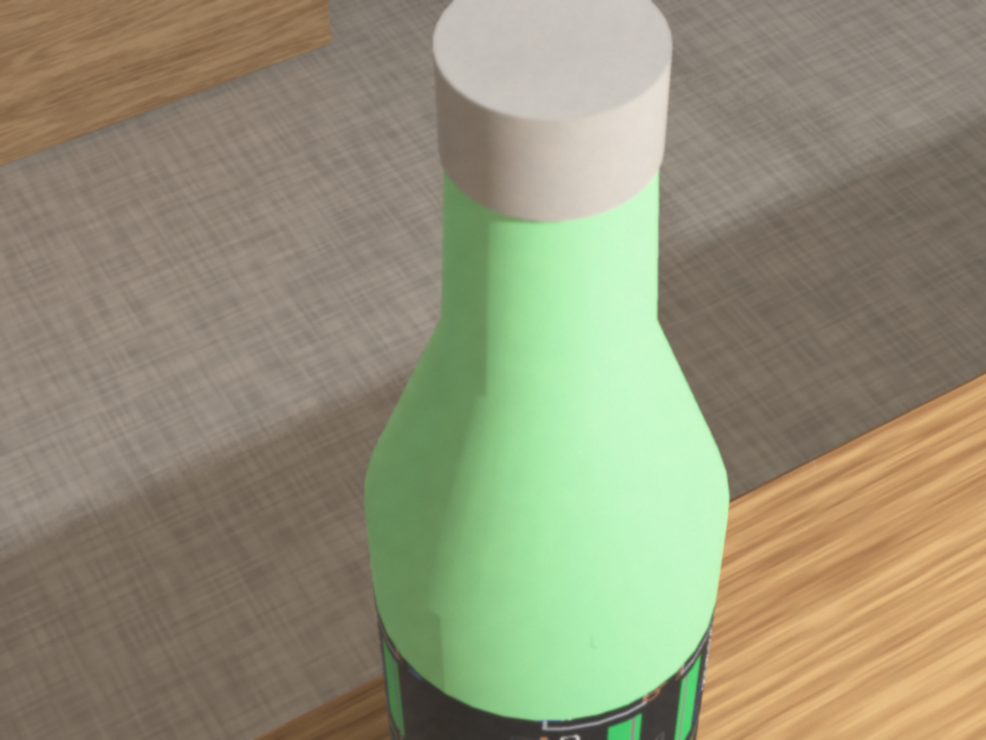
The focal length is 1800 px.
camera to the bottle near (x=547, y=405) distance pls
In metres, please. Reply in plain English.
The distance from the camera to the bottle near (x=547, y=405) comes out to 0.255 m.
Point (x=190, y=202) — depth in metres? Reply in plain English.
In this image, the depth of point (x=190, y=202) is roughly 1.423 m.
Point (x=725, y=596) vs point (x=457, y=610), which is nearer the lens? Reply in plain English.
In the depth comparison of point (x=725, y=596) and point (x=457, y=610), the closer one is point (x=457, y=610).
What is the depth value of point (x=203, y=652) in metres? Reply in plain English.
The distance from the camera to point (x=203, y=652) comes out to 1.151 m.
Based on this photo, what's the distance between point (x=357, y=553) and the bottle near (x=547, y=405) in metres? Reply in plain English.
Straight-line distance, point (x=357, y=553) to the bottle near (x=547, y=405): 0.957 m.
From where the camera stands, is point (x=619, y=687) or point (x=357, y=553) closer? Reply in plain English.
In this photo, of point (x=619, y=687) and point (x=357, y=553), the one closer to the camera is point (x=619, y=687).
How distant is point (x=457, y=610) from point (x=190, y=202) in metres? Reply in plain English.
The real-world distance between point (x=190, y=202) and point (x=457, y=610) is approximately 1.181 m.
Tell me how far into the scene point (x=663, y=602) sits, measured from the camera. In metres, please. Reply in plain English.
The distance between the lens and point (x=663, y=602) is 0.279 m.
